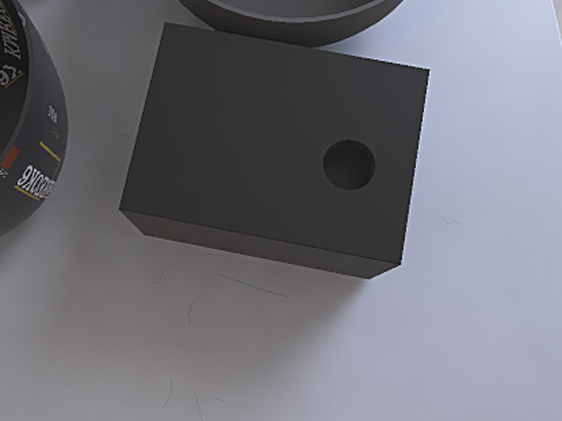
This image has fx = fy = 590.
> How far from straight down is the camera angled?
12 deg
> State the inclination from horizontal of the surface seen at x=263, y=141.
0 deg
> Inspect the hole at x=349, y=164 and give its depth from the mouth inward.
1.0cm
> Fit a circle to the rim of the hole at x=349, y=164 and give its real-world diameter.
2.2cm
